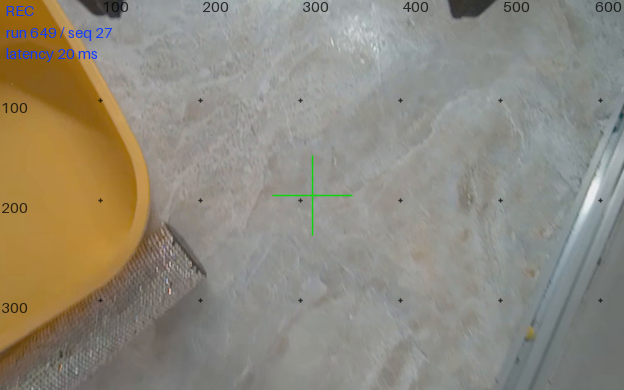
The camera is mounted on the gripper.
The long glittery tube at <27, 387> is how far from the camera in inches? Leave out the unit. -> 8.2
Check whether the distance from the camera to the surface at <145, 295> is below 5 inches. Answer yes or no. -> no
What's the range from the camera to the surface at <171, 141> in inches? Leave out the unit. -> 10.3
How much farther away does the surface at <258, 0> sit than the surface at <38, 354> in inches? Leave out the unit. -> 2.6
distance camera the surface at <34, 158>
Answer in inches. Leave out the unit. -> 9.6
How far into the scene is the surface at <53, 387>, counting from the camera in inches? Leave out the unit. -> 8.4
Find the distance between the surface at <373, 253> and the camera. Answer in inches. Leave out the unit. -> 11.1
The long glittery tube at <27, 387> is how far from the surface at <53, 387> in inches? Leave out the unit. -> 0.5
